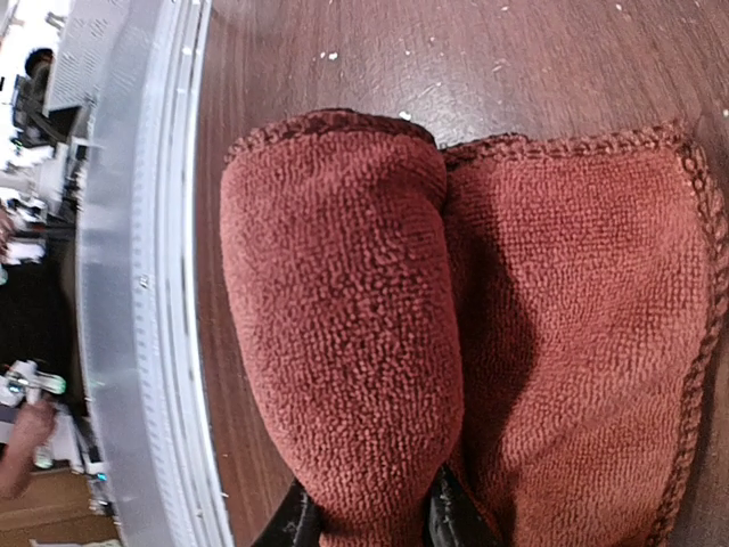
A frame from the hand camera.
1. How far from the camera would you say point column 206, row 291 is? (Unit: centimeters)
20.2 centimeters
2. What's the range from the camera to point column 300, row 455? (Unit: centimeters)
7.0 centimeters
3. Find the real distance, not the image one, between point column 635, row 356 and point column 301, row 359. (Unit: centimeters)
6.7 centimeters
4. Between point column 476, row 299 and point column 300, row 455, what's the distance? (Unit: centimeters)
5.1 centimeters
